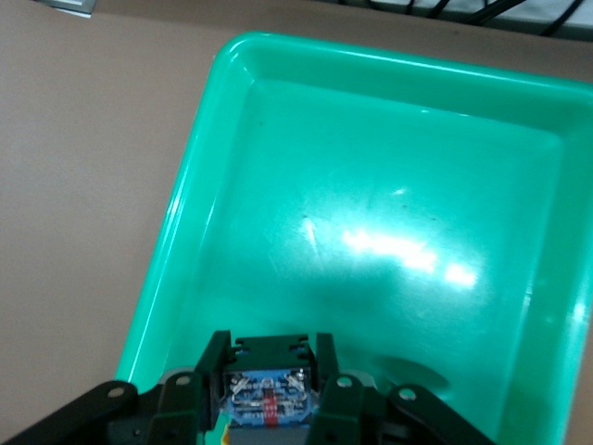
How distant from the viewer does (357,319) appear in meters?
0.229

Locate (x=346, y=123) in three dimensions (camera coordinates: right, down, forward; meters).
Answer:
(0.033, -0.069, 0.245)

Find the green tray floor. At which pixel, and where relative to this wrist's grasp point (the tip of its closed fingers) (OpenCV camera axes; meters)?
(388, 242), offset (0.069, -0.048, 0.067)

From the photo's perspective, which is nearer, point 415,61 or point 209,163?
point 415,61

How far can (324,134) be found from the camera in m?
0.246

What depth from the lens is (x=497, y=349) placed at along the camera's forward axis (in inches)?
8.38

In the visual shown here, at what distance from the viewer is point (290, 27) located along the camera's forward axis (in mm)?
263

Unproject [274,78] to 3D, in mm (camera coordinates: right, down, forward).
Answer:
(-17, -105, 256)

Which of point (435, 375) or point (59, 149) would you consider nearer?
point (435, 375)

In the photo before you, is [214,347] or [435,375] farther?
[435,375]

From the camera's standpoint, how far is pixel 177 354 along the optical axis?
24.7 cm

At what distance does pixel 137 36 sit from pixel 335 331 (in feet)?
0.898

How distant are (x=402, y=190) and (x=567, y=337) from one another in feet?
0.395

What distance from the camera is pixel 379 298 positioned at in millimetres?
228

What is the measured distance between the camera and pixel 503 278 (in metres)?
0.217

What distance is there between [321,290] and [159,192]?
0.455 feet

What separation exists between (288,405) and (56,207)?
0.829ft

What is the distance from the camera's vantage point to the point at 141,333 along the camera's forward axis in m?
0.229
